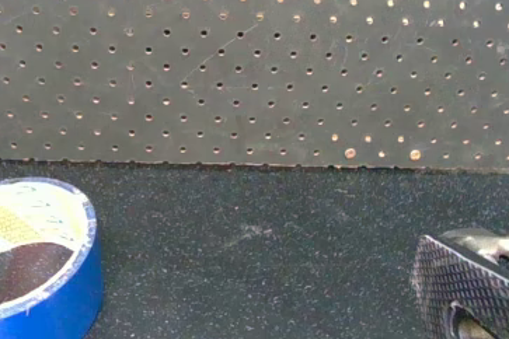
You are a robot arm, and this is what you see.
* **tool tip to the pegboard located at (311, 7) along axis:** 23 cm.
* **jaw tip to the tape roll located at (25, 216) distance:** 21 cm.
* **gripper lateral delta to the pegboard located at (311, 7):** Right 7 cm.
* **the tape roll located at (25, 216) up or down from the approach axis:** Down.
